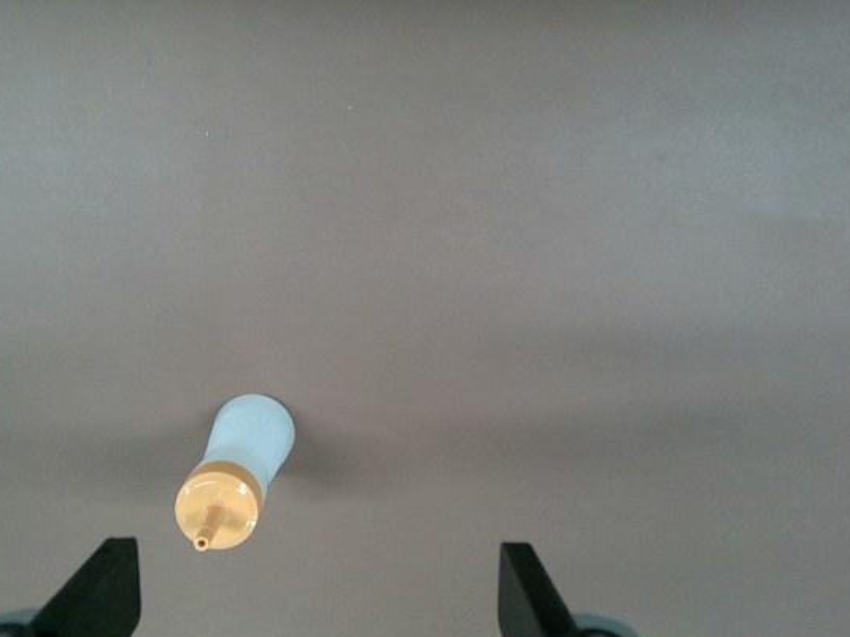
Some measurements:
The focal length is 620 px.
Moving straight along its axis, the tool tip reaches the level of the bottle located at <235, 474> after 0.220 metres.
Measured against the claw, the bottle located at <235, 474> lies left.
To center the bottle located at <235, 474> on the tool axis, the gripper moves 0.069 metres left and 0.056 metres down.
